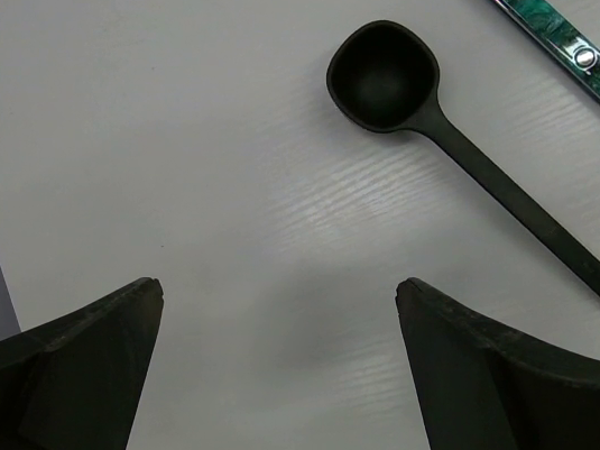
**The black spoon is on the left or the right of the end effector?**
Right.

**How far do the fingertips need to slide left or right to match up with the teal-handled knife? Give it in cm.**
Right: 12.7 centimeters.

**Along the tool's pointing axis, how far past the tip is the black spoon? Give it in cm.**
Around 10.8 centimeters.

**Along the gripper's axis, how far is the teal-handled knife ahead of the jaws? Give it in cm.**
Around 9.7 centimeters.

